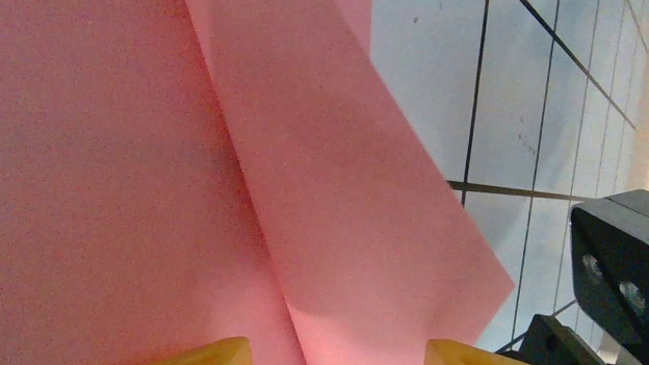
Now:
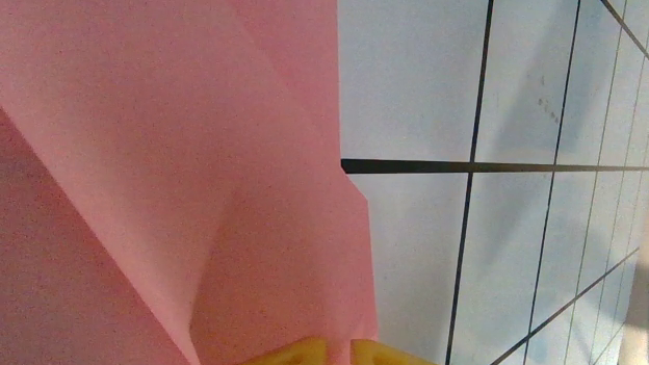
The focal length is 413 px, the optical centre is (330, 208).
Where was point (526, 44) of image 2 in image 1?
[508, 89]
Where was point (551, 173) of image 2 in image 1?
[530, 197]
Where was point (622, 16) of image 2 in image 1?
[588, 66]
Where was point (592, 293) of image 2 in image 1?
[568, 311]
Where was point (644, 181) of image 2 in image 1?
hidden
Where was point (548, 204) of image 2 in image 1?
[528, 224]
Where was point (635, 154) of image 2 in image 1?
[605, 186]
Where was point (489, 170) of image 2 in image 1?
[478, 191]
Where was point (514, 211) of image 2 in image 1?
[498, 228]
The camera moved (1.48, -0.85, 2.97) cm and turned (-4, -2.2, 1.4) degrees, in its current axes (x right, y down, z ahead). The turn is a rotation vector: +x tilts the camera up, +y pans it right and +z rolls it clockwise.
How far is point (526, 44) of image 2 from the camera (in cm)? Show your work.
In image 1: (508, 89)
Lens distortion: small
Without the rotation = (508, 89) rotated by (4, 2.2, -1.4) degrees = (528, 50)
Shift in y = 50 - 44 = 6 px, too small to triangulate
Depth by eye ≈ 17.4 cm
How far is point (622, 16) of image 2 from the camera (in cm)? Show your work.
In image 1: (588, 66)
Lens distortion: small
Without the rotation = (588, 66) rotated by (4, 2.2, -1.4) degrees = (614, 22)
Shift in x = 614 - 622 = -8 px, too small to triangulate
Depth by eye ≈ 28.0 cm
